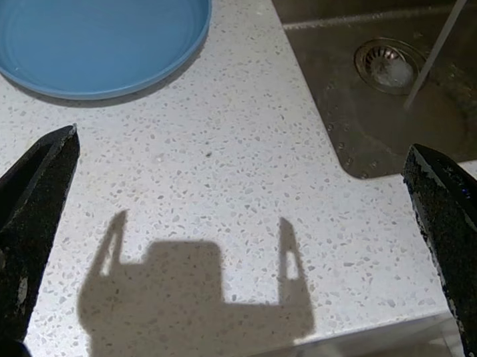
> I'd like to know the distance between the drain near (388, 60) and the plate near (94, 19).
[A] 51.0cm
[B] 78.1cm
A
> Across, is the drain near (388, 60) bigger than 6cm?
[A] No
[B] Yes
B
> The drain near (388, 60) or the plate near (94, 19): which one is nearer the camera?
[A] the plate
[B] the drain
A
